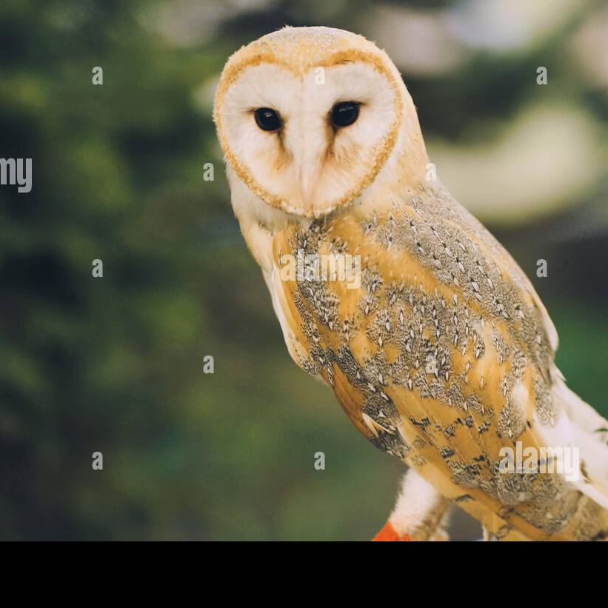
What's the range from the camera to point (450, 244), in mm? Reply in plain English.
The range from the camera to point (450, 244) is 607 mm.
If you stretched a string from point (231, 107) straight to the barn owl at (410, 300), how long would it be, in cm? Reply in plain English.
The segment joining point (231, 107) and the barn owl at (410, 300) has a length of 13.7 cm.
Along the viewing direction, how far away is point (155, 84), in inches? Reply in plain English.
The distance between the lens and point (155, 84) is 34.9 in.
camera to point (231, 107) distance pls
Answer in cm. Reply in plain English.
Seen from the camera, point (231, 107) lies at a depth of 57.0 cm.
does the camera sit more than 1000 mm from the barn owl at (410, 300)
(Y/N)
N
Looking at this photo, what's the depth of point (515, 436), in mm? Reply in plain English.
The distance between the lens and point (515, 436) is 620 mm.
